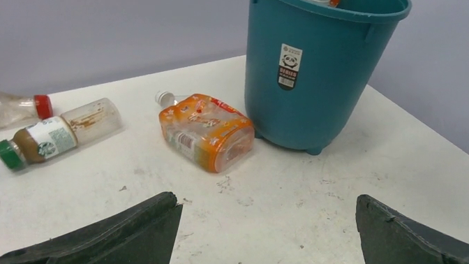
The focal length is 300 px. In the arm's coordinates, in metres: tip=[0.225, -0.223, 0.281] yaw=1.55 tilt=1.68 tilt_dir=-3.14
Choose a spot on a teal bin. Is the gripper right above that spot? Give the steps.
Teal bin: at (315, 44)
Where the gripper would land: below the image
Error right in the image ~ 0.060 m
Error up in the image ~ 0.295 m
Image right, in the arm's axes = (cos(yaw), sin(yaw)) = (cos(1.55), sin(1.55)) = (0.021, 1.000)
Image up, in the arm's axes = (-sin(yaw), cos(yaw)) = (-1.000, 0.021)
Move = error right * image right + error up * image up = 0.060 * (0.021, 1.000) + 0.295 * (-1.000, 0.021) = (-0.294, 0.066) m
New position = tip + move = (0.225, -0.223) + (-0.294, 0.066) = (-0.069, -0.157) m
Length of the move = sqrt((-0.294)**2 + 0.066**2) = 0.301 m
Lined up (within 0.02 m)? 0.301 >= 0.02, so no
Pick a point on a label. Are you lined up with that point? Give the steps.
Label: at (50, 133)
Where the gripper would land: below the image
Error right in the image ~ -0.293 m
Error up in the image ~ 0.248 m
Image right, in the arm's axes = (cos(yaw), sin(yaw)) = (cos(1.55), sin(1.55)) = (0.021, 1.000)
Image up, in the arm's axes = (-sin(yaw), cos(yaw)) = (-1.000, 0.021)
Move = error right * image right + error up * image up = -0.293 * (0.021, 1.000) + 0.248 * (-1.000, 0.021) = (-0.254, -0.288) m
New position = tip + move = (0.225, -0.223) + (-0.254, -0.288) = (-0.029, -0.511) m
Length of the move = sqrt((-0.254)**2 + (-0.288)**2) = 0.384 m
Lined up (within 0.02 m)? 0.384 >= 0.02, so no
